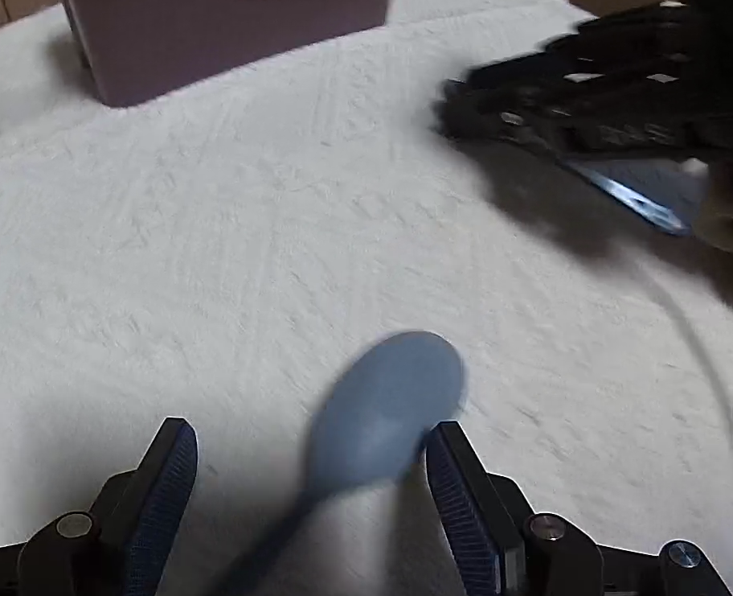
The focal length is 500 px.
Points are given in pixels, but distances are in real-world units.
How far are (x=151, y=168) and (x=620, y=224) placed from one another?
0.673 ft

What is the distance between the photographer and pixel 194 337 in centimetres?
14.9

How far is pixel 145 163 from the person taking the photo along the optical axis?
188 millimetres

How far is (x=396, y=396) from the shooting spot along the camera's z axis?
133 mm

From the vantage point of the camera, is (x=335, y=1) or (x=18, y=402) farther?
(x=335, y=1)

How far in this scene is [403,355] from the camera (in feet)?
0.465

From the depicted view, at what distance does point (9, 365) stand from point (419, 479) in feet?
0.451

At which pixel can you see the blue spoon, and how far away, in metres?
(381,420), 0.128 metres

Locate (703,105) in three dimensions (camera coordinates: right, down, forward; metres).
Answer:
(0.100, -0.055, 0.112)

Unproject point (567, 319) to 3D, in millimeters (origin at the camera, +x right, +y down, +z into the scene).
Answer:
(74, 8, 170)

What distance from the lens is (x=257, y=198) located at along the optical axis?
0.602ft

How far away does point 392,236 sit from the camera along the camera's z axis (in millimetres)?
181

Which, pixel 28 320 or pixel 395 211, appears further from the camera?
pixel 395 211

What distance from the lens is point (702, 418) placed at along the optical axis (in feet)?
0.509

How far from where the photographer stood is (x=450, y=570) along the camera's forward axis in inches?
4.77

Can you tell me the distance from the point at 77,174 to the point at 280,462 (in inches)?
5.82

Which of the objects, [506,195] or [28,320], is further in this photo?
[506,195]

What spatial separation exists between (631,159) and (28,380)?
20.8 centimetres
